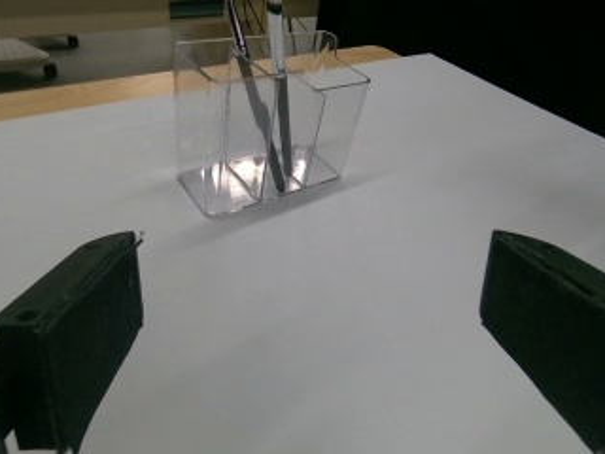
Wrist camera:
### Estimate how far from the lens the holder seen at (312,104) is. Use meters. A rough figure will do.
~0.27 m

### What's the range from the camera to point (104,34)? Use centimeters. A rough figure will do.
~206 cm

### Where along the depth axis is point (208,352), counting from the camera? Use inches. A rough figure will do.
~8 in

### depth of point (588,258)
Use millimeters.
~331 mm

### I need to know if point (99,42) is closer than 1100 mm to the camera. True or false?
False

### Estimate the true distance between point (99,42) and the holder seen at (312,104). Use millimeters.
~2164 mm

